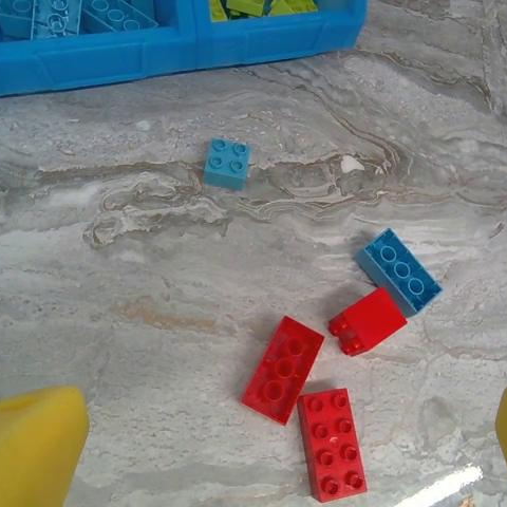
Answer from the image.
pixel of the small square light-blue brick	[228, 164]
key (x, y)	Not in frame.
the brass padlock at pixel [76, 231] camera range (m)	Not visible.
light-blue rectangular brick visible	Yes.
